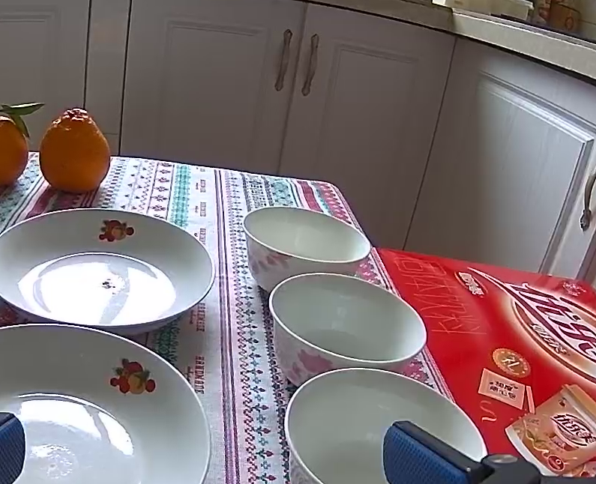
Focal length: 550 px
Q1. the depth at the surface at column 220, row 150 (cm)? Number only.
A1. 130.1

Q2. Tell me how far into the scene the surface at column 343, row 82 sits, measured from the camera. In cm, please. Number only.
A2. 128.3

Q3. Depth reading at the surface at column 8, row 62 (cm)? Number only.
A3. 109.4

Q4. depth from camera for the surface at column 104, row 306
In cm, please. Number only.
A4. 41.5

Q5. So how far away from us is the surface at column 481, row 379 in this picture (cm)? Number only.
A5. 45.5

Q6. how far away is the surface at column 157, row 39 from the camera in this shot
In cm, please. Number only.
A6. 115.2

